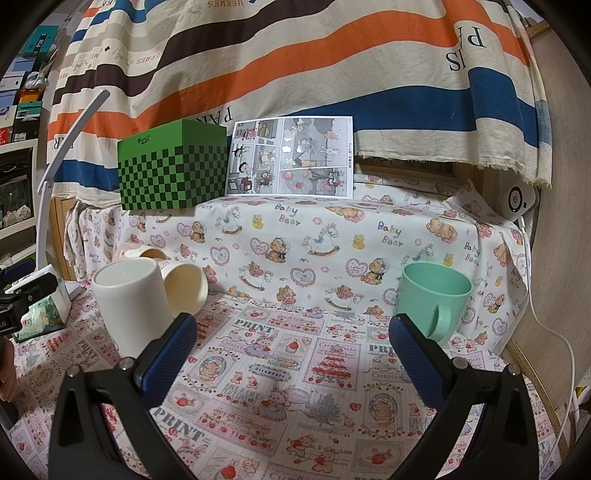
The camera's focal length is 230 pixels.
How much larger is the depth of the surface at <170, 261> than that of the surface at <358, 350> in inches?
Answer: Approx. 1.7 in
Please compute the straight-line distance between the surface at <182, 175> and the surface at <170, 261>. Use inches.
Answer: Approx. 4.7 in
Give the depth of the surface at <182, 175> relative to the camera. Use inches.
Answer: Approx. 10.8 in
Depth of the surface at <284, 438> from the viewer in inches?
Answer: Approx. 5.2 in
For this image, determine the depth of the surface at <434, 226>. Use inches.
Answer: Approx. 9.4 in
